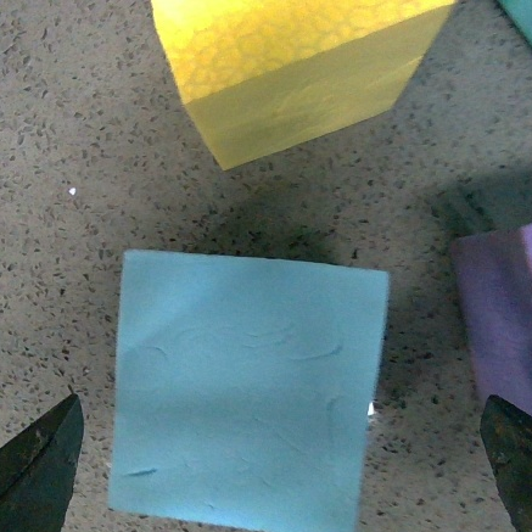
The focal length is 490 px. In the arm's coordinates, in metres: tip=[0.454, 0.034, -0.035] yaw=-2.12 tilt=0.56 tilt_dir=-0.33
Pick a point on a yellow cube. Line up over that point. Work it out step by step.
Yellow cube: at (274, 73)
Where the gripper would land: (271, 406)
Gap right in the image: about 0.000 m
Gap up in the image: about 0.066 m
Image right, in the arm's axes = (cos(yaw), sin(yaw)) = (cos(-2.12), sin(-2.12)) = (-0.522, -0.853)
Image up, in the arm's axes = (-sin(yaw), cos(yaw)) = (0.853, -0.522)
Move = gap right * image right + gap up * image up = 0.000 * (-0.522, -0.853) + 0.066 * (0.853, -0.522) = (0.056, -0.034) m
Goal = tip + move = (0.454, 0.034) + (0.056, -0.034) = (0.510, 0.000) m
Length of the move = sqrt(0.056^2 + (-0.034)^2) = 0.066 m
Lined up to begin with (within 0.02 m)? 0.066 >= 0.02, so no
